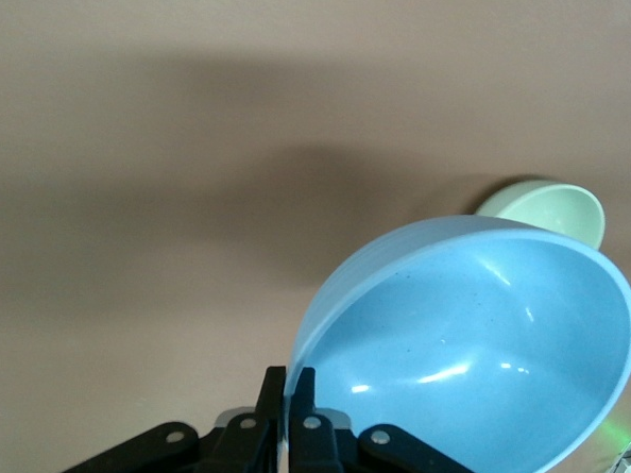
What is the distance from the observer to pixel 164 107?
0.310 meters

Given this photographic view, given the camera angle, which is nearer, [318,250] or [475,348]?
[475,348]

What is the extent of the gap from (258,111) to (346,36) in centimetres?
8.8

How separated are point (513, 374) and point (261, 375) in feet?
1.106

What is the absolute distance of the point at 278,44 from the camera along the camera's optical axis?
305 mm

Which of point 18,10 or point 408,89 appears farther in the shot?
point 408,89

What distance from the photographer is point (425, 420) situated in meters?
0.187

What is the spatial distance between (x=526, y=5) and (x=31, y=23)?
0.363 meters

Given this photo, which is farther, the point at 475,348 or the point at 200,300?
the point at 200,300

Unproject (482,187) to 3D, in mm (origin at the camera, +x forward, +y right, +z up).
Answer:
(402, 164, 48)

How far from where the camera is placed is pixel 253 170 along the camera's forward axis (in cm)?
34.8

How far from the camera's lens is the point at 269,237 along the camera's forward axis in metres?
0.382

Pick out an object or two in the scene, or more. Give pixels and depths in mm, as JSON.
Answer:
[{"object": "green bowl", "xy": [546, 212], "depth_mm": 398}]

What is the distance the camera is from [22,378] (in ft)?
1.329

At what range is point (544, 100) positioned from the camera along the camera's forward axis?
14.56 inches

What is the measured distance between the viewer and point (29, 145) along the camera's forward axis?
302 millimetres

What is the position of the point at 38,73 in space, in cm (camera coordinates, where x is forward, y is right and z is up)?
(28.3, -19.2, 11.3)

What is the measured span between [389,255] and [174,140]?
0.833 feet
